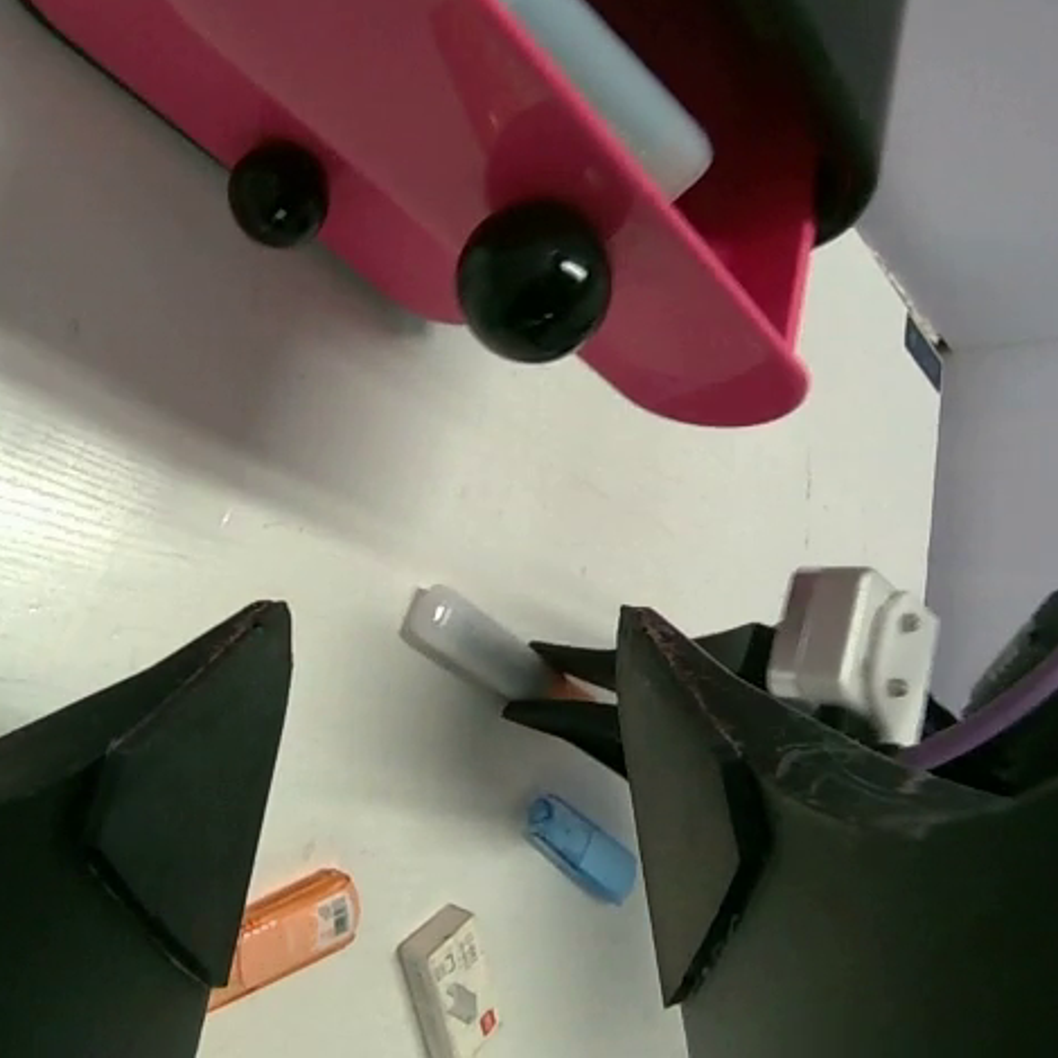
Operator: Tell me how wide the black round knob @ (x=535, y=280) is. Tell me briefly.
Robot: Looks like 28 mm.
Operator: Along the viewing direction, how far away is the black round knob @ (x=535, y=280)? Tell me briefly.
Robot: Looks like 164 mm.
